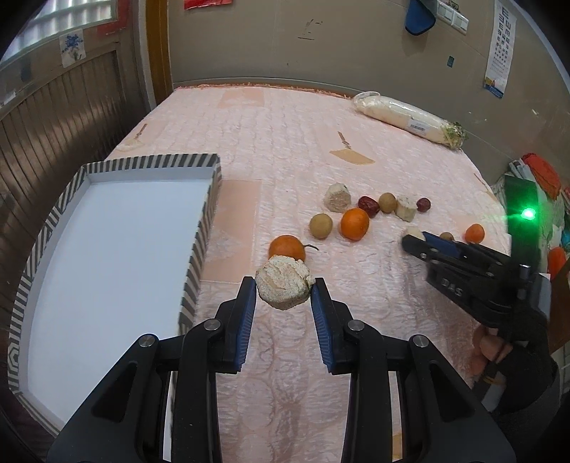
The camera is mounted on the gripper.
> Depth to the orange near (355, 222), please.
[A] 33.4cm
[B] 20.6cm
B
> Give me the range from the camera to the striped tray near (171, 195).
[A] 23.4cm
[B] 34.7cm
A
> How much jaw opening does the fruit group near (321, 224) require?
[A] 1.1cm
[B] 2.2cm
B
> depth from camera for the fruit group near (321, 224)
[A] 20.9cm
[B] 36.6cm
A
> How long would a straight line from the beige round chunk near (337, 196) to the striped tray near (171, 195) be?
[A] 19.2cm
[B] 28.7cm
A
